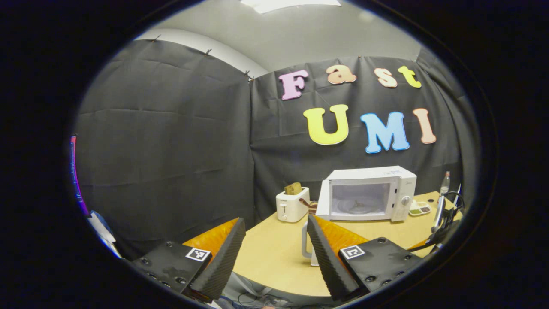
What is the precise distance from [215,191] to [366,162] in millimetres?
1067

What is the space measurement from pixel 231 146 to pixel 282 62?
2380 mm

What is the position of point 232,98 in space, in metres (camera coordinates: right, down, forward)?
(-0.365, -0.581, 1.056)

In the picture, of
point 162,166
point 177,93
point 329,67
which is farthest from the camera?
point 329,67

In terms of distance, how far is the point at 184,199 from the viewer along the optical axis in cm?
64.0

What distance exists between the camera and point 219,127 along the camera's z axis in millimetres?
932

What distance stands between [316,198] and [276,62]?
277.3 cm

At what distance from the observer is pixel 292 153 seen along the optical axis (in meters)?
1.05

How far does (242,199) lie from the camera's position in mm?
1003

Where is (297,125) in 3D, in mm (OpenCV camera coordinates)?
(186, -282, 1053)

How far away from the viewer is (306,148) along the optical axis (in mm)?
1008

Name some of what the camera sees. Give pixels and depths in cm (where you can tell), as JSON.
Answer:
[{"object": "microwave door handle", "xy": [306, 244]}, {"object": "white toaster", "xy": [293, 205], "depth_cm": 65.5}]

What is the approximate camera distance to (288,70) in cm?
116.1

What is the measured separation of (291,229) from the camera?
591mm

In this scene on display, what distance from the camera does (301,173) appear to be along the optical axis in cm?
101.8

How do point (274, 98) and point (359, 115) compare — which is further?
point (274, 98)

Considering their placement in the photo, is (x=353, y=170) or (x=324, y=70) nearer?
(x=353, y=170)

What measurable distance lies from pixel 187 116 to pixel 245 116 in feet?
1.80
